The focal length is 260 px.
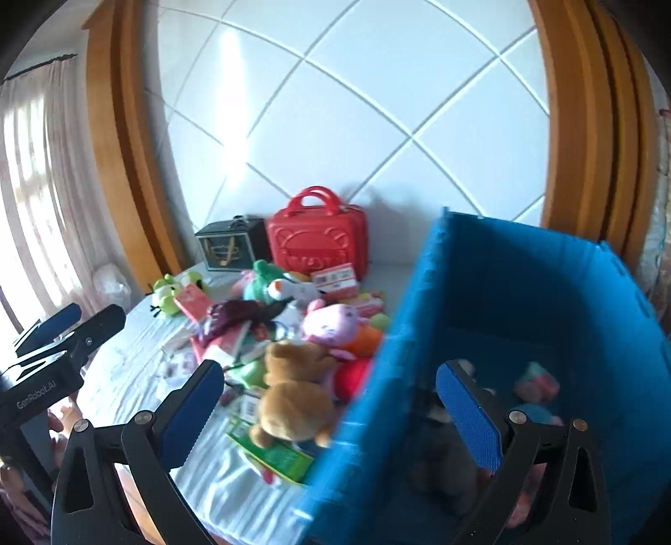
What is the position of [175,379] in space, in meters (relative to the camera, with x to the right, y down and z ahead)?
(-0.400, 0.238, 0.534)

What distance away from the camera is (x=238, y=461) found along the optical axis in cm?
36.0

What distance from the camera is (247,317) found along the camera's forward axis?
1.567 ft

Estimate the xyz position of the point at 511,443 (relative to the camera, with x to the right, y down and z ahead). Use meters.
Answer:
(0.053, 0.047, 0.051)

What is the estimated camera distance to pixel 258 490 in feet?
1.03

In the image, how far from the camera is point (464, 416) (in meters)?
0.08

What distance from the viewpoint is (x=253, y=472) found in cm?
34.3

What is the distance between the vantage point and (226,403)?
0.45 metres

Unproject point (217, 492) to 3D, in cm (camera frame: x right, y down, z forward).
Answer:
(-20.2, 36.0, 30.4)

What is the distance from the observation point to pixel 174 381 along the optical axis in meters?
0.53

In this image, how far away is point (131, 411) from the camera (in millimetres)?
440

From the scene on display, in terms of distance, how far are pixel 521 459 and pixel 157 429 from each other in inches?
4.20

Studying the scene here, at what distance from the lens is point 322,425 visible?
0.33 meters
